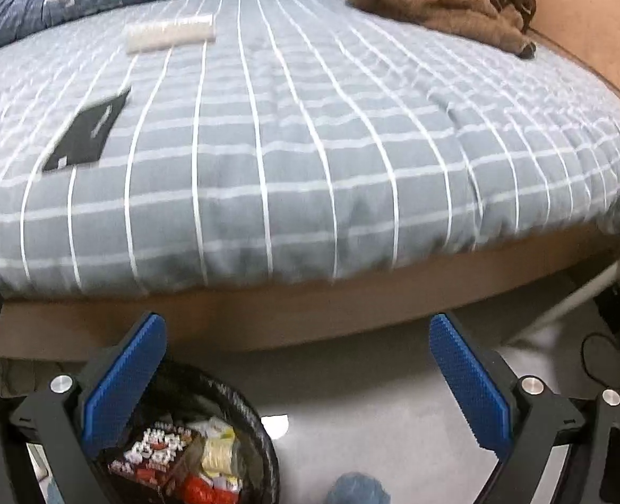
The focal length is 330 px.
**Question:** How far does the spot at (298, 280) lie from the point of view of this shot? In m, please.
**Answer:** 0.250 m.

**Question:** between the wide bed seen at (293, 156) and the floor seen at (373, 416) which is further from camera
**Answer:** The floor.

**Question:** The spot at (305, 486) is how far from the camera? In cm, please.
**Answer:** 50.1 cm.

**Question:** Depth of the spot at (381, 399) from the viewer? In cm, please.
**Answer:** 61.5 cm.

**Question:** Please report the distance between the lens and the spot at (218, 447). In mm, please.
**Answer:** 476 mm.

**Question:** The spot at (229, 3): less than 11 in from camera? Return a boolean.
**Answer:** False

